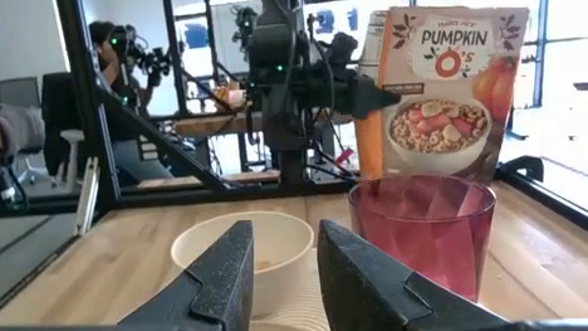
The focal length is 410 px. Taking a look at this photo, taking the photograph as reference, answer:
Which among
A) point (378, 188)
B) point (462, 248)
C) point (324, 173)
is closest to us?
point (462, 248)

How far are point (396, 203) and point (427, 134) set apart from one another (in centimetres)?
38.4

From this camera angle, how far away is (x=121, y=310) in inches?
17.22

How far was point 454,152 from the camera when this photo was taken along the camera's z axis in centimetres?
66.5

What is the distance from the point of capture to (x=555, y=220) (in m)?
0.576

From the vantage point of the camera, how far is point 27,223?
74.9 centimetres

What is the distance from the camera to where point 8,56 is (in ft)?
11.012

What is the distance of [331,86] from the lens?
1.905 ft

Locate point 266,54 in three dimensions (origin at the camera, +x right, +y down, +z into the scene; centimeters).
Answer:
(-3.7, -14.7, 54.6)

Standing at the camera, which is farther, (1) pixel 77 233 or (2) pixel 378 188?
(1) pixel 77 233

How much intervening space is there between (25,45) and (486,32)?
389.3cm

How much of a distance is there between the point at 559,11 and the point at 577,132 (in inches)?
40.99

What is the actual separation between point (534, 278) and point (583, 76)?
4005mm

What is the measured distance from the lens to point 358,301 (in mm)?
76

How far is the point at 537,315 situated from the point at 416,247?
0.239 metres

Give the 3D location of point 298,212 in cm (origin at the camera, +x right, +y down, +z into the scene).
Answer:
(0.6, 7.8, 67.9)

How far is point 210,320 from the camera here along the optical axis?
0.058m

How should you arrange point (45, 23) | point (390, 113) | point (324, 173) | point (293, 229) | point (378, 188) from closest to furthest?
point (378, 188) → point (293, 229) → point (390, 113) → point (324, 173) → point (45, 23)

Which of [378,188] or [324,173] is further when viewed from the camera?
[324,173]

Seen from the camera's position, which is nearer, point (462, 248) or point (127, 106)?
point (462, 248)

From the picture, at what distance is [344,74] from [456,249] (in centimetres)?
40.0

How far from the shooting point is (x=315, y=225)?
62.1 centimetres

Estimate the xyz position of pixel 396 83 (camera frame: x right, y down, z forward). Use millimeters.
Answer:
(155, -125, 642)
